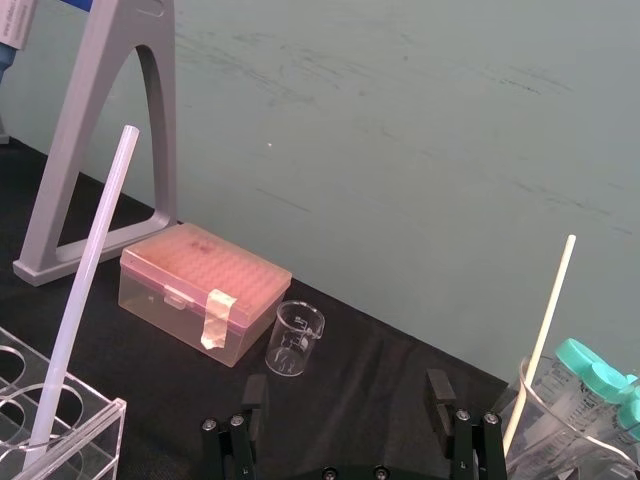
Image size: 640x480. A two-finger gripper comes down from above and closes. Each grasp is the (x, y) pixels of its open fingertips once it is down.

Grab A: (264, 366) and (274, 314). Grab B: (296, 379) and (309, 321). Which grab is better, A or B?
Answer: B

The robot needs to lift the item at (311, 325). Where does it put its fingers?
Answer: [[275, 379], [327, 329]]

